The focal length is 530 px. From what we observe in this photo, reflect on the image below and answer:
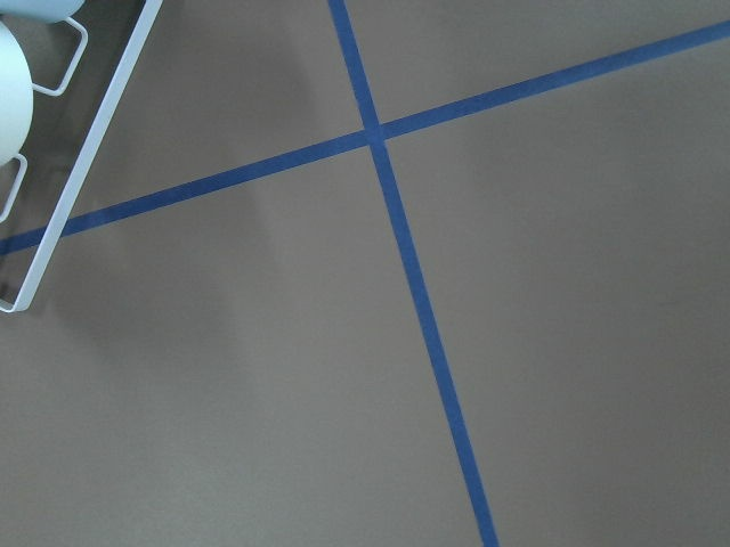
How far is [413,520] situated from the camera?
1.127 ft

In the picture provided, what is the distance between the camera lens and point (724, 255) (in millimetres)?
330

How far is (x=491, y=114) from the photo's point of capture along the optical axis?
33.1cm

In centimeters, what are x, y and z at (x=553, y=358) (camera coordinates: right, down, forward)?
(12.0, 5.3, 33.6)

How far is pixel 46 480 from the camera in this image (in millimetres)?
350

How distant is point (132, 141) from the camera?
0.339 metres

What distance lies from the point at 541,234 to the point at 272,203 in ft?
0.562

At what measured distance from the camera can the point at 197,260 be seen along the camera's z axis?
34.1 centimetres

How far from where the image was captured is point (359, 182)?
0.335 m

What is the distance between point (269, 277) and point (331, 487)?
0.142 metres

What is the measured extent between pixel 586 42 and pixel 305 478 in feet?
1.078

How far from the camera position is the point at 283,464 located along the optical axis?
13.57 inches

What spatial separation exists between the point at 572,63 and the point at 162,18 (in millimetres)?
259

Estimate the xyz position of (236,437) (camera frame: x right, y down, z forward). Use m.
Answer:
(-0.084, 0.105, 0.345)

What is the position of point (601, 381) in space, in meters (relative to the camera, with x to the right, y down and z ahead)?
(0.150, 0.067, 0.336)

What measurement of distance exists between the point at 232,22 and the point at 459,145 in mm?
163

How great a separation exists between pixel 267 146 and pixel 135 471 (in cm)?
22.9

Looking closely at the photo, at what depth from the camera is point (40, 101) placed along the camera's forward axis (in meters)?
0.334
